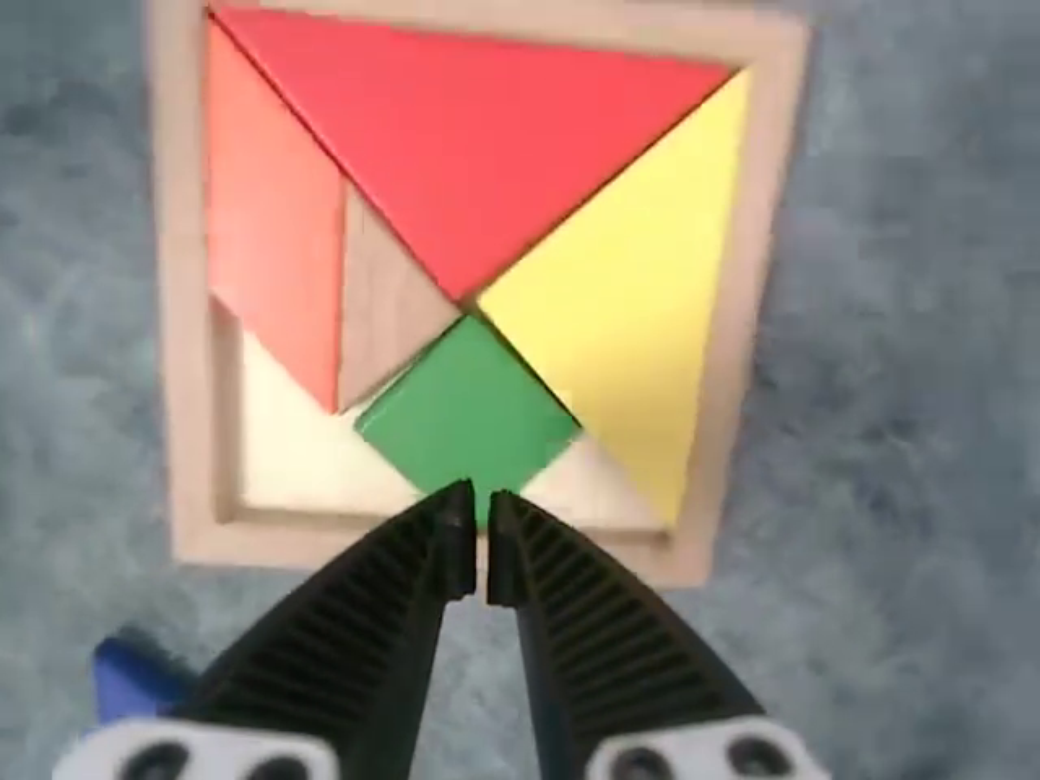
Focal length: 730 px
Along the image's horizontal, which way should someone push the yellow triangle near (650, 311) to move it toward the small tan triangle near (387, 299), left or right? Answer: left
Moving the square wooden tray near (176, 293) the least distance sideways to touch a side border, which border, right or left, would it touch? Answer: left
If a cover slid in from the right edge of the image, would the yellow triangle near (650, 311) be hidden after or before the green square near (468, 408)? Answer: before
